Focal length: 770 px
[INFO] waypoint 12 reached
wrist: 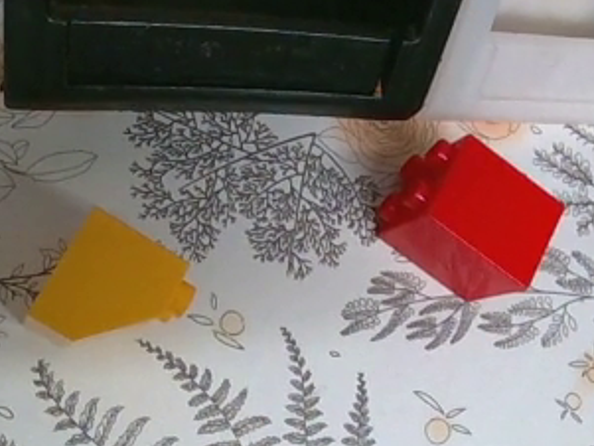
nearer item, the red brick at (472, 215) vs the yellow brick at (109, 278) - The yellow brick.
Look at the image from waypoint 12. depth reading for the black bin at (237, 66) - 20.6cm.
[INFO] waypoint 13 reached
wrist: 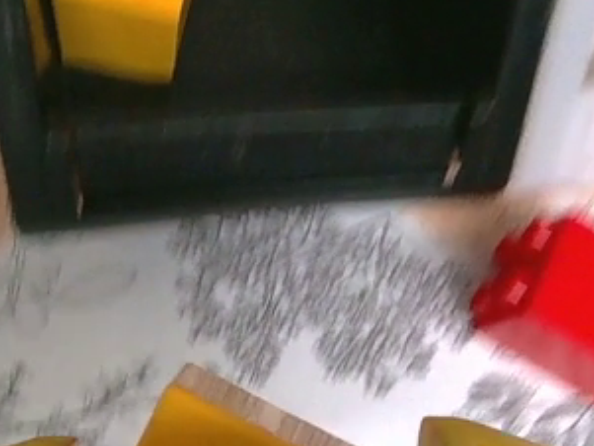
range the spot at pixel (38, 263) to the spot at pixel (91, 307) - 1.8cm.
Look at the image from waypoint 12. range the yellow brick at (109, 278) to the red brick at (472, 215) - 10.7cm.
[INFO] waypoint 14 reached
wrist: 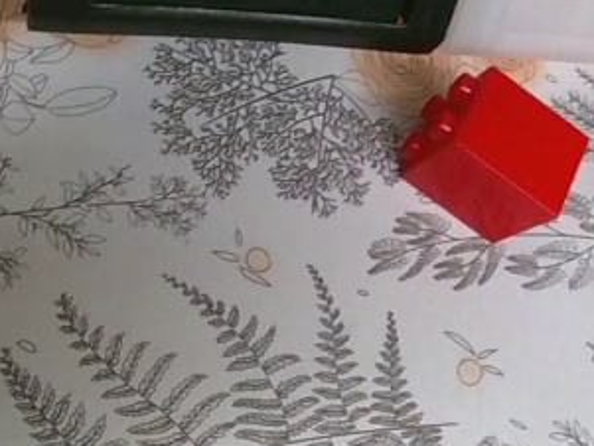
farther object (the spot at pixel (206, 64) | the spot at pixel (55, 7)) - The spot at pixel (206, 64).
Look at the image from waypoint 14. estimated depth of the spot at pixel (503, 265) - 25.5cm.
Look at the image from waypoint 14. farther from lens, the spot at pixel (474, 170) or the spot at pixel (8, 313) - The spot at pixel (474, 170).
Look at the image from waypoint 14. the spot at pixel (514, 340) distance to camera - 24.9cm.
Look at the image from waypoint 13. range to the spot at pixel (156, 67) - 20.8cm.
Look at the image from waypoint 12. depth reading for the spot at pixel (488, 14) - 21.7cm.
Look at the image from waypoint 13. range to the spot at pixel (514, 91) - 17.8cm.
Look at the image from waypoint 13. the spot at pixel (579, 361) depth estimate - 19.7cm.
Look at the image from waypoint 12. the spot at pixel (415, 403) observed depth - 24.5cm.
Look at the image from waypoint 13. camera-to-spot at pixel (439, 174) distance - 19.0cm.
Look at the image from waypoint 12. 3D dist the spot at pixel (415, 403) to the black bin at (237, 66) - 11.8cm.
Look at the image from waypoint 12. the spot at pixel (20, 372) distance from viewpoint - 20.4cm.
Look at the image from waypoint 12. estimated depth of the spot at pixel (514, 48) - 23.0cm.
